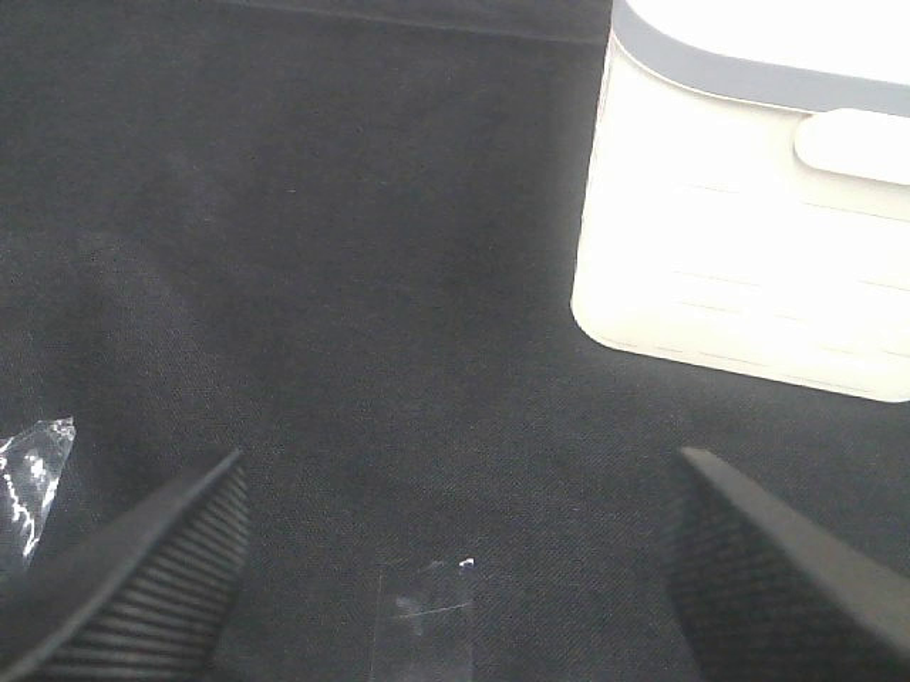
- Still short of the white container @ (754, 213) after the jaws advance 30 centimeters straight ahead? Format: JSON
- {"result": false}
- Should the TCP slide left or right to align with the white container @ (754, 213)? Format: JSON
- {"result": "right"}
